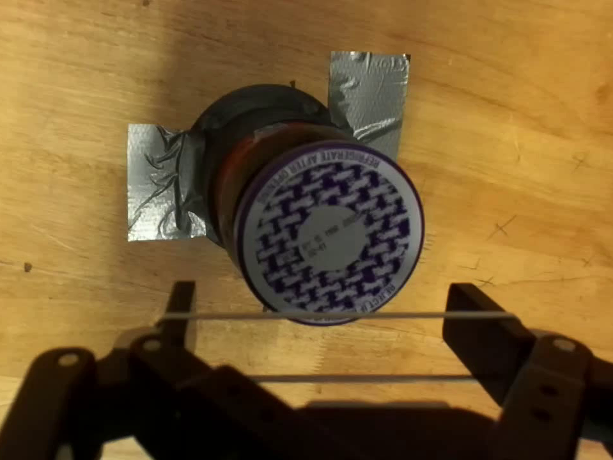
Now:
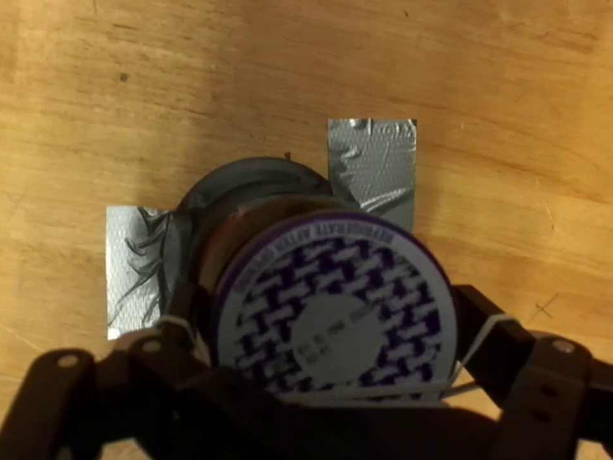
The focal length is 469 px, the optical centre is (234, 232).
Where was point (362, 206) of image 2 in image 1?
[356, 132]
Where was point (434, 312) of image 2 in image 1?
[405, 220]
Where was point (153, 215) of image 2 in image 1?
[170, 133]
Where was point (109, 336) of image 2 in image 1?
[129, 238]
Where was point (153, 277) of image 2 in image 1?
[169, 189]
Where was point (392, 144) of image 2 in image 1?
[386, 77]
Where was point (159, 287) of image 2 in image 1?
[175, 197]
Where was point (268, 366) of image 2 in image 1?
[280, 257]
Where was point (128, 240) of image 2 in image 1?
[147, 155]
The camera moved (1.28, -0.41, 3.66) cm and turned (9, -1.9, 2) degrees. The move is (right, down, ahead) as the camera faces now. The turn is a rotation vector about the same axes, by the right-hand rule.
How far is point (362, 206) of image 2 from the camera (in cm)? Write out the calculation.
Same point in image 1: (356, 132)
Lens distortion: small
Corrected for the turn = (356, 132) rotated by (-9, 1.9, -2) degrees = (368, 202)
Parallax in x = 368 − 362 = 6 px, too small to triangulate
Estimated depth ≈ 25.7 cm
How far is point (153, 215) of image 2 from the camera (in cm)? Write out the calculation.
Same point in image 1: (170, 133)
Lens distortion: small
Corrected for the turn = (170, 133) rotated by (-9, 1.9, -2) degrees = (185, 210)
Parallax in x = 185 − 153 = 32 px
Pixels from centre = 185 − 234 = -49 px
Depth = (focal length × move right − pixels from centre × move ahead) ÷ parallax = (469 × 1.28 − (-49) × 3.66) ÷ 32 = (600.32 − (-179.34)) ÷ 32 = 779.66 ÷ 32 = 24.4 cm
